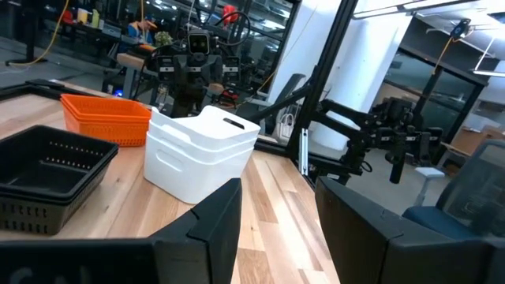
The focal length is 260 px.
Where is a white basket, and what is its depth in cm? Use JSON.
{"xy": [190, 178], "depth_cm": 40.6}
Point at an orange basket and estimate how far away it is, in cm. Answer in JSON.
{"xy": [111, 119], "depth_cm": 48.3}
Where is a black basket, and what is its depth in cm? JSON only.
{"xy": [55, 161], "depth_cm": 38.2}
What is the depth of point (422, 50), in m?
4.076
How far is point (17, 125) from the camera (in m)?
0.481
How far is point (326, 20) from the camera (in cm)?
315.7
